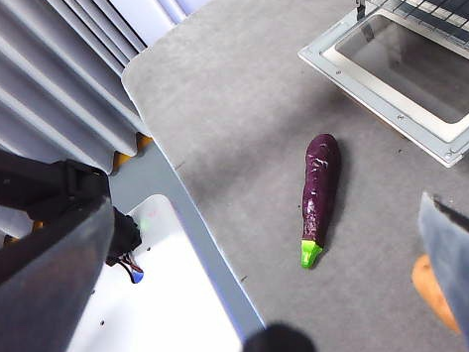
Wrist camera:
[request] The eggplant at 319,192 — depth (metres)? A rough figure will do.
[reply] 0.53 metres
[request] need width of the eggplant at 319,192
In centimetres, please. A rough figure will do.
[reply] 4 centimetres
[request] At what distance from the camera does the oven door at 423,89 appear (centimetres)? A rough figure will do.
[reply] 59 centimetres
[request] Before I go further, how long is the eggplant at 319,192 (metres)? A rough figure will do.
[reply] 0.16 metres
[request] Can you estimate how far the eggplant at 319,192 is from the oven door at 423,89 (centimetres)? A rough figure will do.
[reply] 20 centimetres
